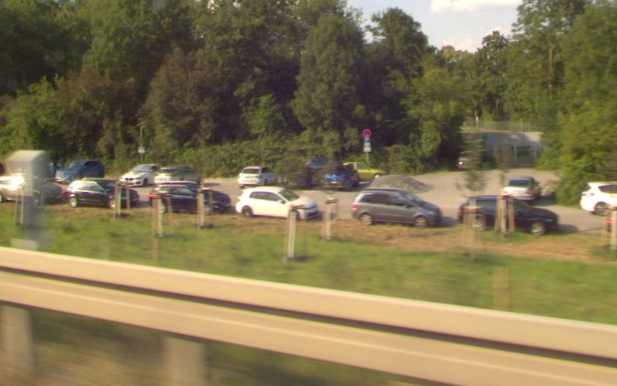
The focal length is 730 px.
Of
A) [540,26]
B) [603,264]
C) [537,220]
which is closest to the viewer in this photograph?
[603,264]

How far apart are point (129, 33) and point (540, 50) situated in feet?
120

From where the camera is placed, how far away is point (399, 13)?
66900 millimetres

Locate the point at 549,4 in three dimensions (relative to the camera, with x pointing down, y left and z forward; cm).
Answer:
(-1541, -2049, 6041)

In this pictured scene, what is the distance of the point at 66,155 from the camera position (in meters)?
62.4

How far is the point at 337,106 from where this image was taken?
59.6 m

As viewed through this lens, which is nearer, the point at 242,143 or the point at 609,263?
the point at 609,263

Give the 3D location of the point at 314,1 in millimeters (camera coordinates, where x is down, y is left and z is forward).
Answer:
(-17282, -525, 67439)

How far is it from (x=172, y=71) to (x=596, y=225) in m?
39.7

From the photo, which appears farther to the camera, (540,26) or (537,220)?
(540,26)

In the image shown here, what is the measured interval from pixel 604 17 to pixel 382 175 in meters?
18.4

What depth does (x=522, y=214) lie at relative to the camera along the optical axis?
33.3 m

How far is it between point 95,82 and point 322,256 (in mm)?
40994

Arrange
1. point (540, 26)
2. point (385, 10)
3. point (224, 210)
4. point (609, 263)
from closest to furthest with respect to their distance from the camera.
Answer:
point (609, 263) < point (224, 210) < point (540, 26) < point (385, 10)

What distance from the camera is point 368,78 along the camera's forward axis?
62.0 metres

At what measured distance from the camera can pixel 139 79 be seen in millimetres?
65339

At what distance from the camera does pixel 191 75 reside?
60982 millimetres

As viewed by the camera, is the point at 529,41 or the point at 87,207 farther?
the point at 529,41

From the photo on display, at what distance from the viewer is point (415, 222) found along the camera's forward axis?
35.4m

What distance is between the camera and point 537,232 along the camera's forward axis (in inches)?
1303

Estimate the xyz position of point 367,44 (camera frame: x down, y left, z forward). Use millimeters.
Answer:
(-13679, -5662, 68703)

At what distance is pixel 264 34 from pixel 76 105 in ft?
59.6

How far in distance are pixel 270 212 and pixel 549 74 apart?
3275 centimetres
